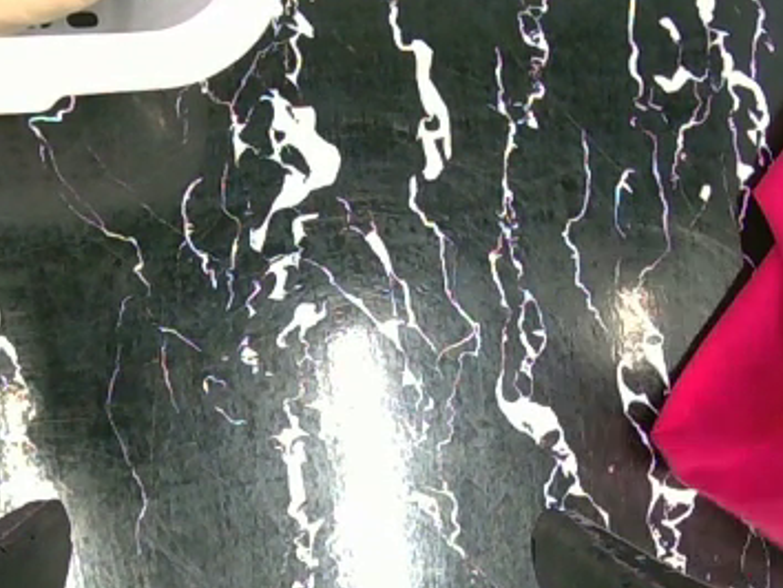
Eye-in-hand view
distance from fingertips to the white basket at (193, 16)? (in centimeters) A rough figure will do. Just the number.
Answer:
14
